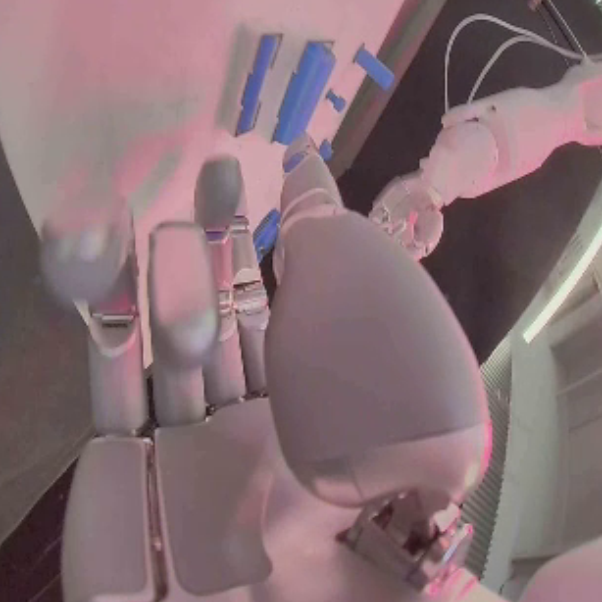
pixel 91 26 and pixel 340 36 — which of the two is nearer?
pixel 91 26

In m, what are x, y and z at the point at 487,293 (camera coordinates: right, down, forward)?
(0.798, 0.005, 0.982)

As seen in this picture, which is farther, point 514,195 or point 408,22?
point 514,195

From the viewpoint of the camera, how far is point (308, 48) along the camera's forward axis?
126 millimetres

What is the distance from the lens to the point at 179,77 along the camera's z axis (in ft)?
0.298

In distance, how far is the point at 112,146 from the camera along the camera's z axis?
0.085 metres

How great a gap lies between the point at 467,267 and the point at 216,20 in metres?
1.141

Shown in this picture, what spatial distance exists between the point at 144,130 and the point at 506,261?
1.200m

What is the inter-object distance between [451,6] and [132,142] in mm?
800

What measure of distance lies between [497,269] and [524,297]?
7.26 inches

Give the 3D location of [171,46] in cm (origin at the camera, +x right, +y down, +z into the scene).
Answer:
(-5.2, -7.9, 7.6)

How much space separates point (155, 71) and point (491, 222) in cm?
110.5

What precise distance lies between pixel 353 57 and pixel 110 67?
248 mm

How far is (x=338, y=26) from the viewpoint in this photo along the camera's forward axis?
16.2 cm

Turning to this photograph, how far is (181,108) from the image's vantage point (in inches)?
4.15

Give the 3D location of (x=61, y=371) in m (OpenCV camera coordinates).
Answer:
(-0.180, 0.053, 0.153)

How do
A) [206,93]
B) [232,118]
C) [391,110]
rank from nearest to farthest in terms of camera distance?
1. [206,93]
2. [232,118]
3. [391,110]

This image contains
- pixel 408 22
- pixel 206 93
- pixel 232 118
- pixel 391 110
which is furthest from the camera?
pixel 391 110

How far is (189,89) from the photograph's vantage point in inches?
3.97

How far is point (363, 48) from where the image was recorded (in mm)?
208

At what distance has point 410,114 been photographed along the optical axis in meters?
0.651

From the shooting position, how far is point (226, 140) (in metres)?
0.158

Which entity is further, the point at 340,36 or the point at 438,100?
the point at 438,100
